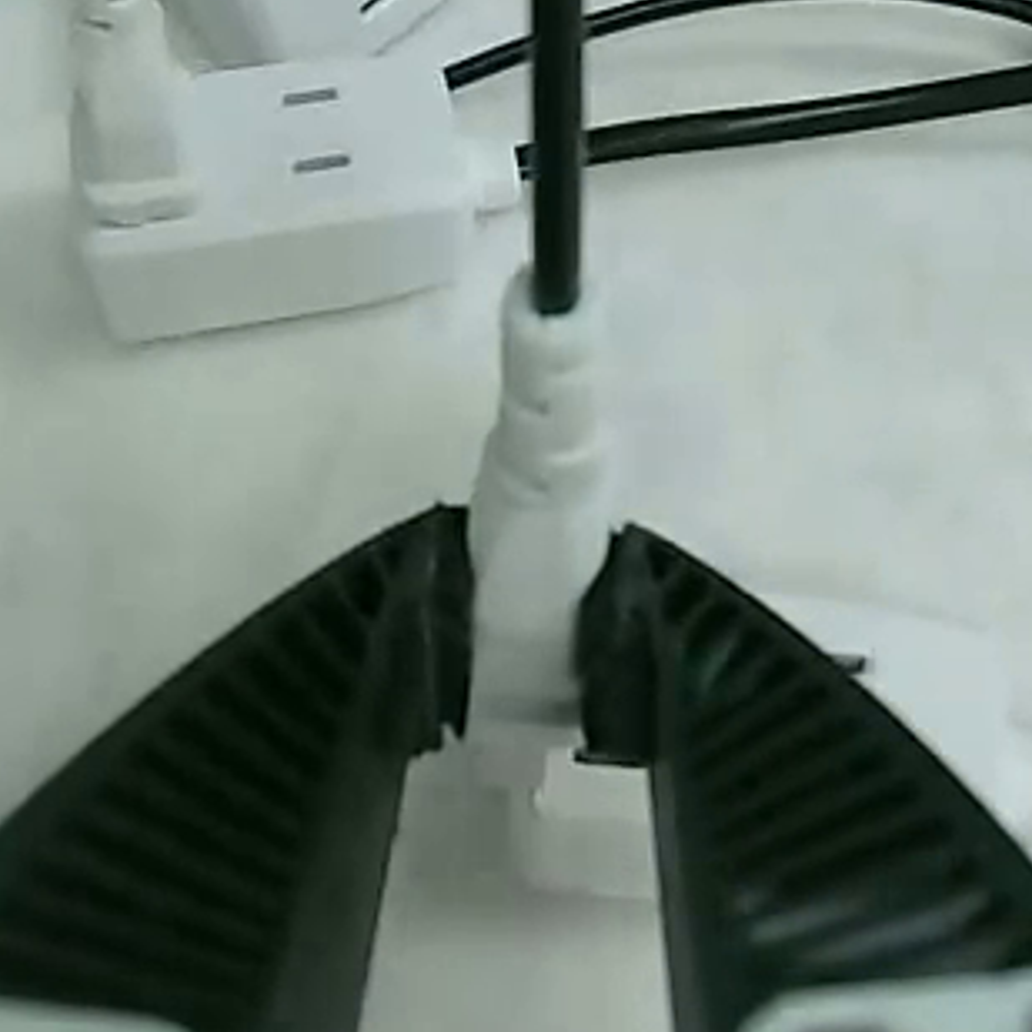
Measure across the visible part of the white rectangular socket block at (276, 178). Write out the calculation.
True span ≈ 3.1 cm
Edge pixels: (259, 69), (299, 316)
Span in pixels = sqrt((299 - 259)^2 + (316 - 69)^2) = 250 px
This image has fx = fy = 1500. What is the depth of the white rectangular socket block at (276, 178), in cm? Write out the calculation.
Distance = focal length * true span / span in pixels = 1500 * 3.1 / 250 = 18.6 cm
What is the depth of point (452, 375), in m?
0.188
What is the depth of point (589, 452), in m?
0.126
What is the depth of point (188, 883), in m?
0.091
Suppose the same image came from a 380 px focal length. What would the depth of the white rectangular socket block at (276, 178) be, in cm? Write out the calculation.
Distance = focal length * true span / span in pixels = 380 * 3.1 / 250 = 4.7 cm
